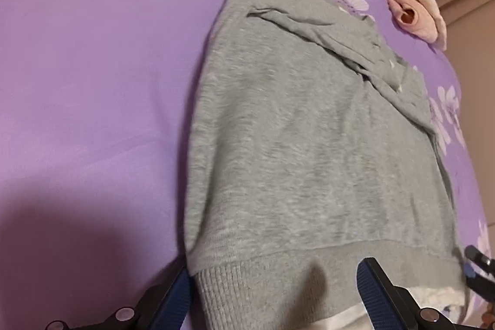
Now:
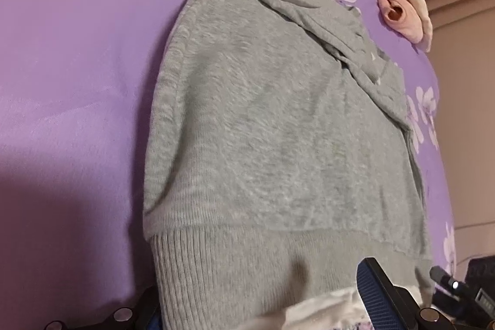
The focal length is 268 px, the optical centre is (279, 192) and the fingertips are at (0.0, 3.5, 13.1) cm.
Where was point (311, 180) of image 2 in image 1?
[344, 196]
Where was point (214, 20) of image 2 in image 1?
[239, 52]
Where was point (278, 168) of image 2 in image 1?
[313, 189]
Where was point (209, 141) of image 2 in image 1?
[237, 186]
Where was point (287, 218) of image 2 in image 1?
[325, 235]
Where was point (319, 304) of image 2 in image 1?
[359, 312]
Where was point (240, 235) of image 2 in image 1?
[271, 262]
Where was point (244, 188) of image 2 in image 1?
[284, 211]
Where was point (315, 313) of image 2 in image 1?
[355, 320]
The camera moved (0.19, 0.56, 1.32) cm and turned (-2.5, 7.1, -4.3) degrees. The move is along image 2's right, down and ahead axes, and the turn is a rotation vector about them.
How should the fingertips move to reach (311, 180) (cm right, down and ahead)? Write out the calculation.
Match in image 1: (344, 196)
Lens distortion: small
With the camera's turn undone = (344, 196) rotated by (2.5, -7.1, 4.3) degrees = (310, 188)
Parallax in y = 188 - 180 = 8 px, too small to triangulate
Depth ~ 17.8 cm
Right of the camera = (x - centre x) * depth / focal length = (311 - 279) * 17.8 / 268 = 2.1 cm
Down from the camera = (y - centre y) * depth / focal length = (180 - 192) * 17.8 / 268 = -0.8 cm
From the fingertips = (right, down, depth) - fingertips = (2.1, -0.8, 17.8) - (0.0, 3.5, 13.1) = (2.1, -4.3, 4.7) cm
Would closing now pinch that exact spot? no
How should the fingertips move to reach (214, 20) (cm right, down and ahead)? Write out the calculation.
Match in image 1: (239, 52)
Lens distortion: too large to triangulate
Depth ~ 15.1 cm
Right of the camera ~ -4.4 cm
Down from the camera ~ -11.7 cm
From the fingertips = (right, down, depth) - fingertips = (-4.4, -11.7, 15.1) - (0.0, 3.5, 13.1) = (-4.4, -15.2, 2.0) cm
Would closing now pinch that exact spot? no
